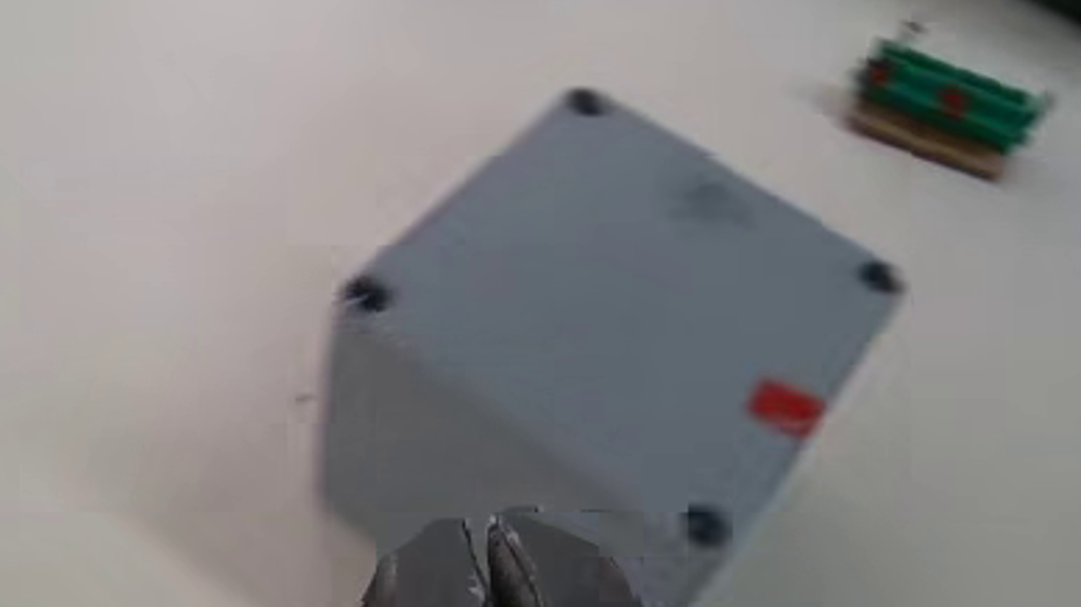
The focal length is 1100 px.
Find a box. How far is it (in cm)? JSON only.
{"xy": [600, 343], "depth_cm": 17.7}
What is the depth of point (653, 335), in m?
0.180
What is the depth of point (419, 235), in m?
0.182
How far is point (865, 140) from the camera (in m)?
0.300
